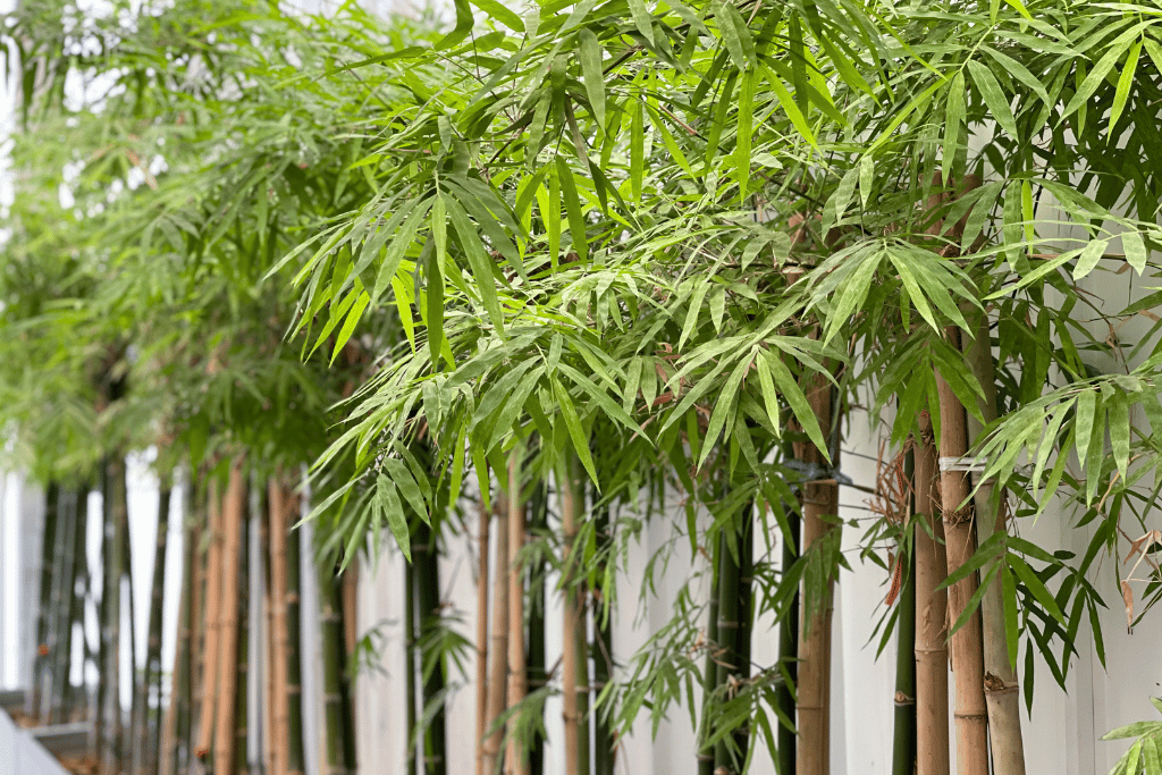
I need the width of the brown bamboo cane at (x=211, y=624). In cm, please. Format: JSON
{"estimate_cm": 4.3}
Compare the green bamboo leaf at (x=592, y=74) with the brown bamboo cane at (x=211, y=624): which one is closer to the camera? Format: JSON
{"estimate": "green bamboo leaf"}
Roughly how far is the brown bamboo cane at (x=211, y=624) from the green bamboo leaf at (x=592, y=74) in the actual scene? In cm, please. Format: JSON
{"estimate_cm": 251.7}
